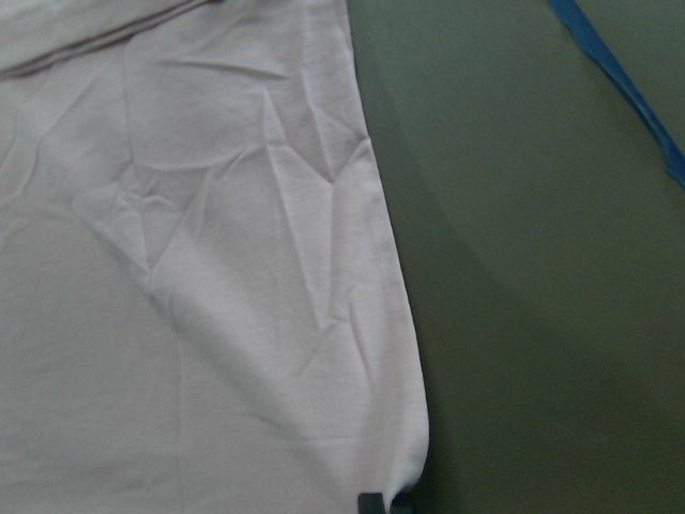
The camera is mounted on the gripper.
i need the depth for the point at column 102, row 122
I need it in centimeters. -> 24.5
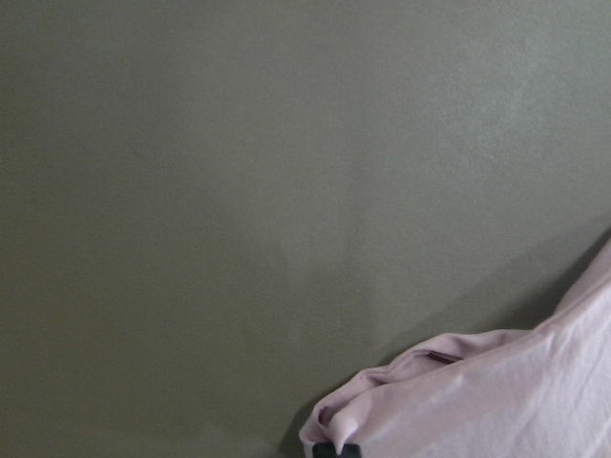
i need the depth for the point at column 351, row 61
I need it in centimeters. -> 20.1
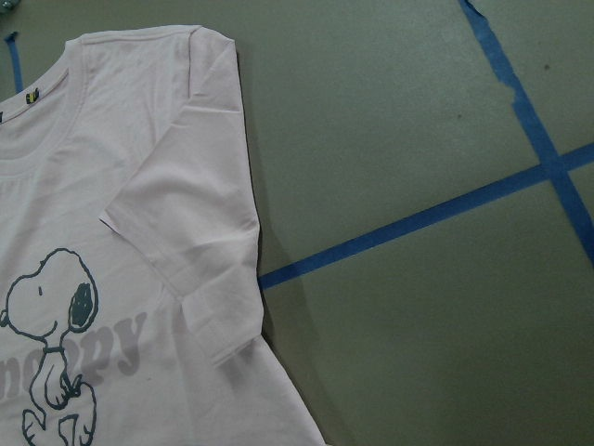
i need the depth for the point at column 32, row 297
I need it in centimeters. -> 38.7
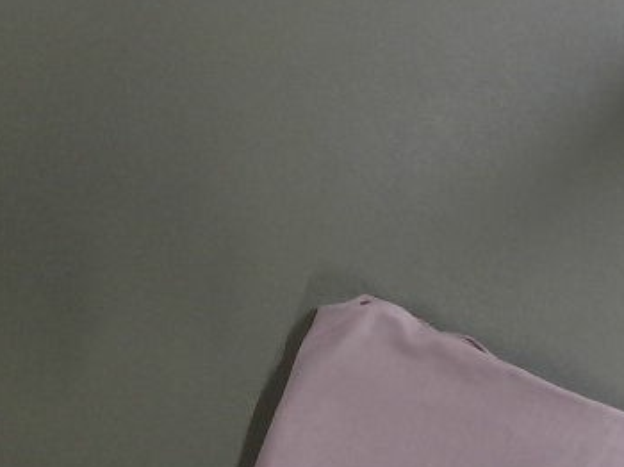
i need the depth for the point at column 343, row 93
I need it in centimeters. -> 30.9
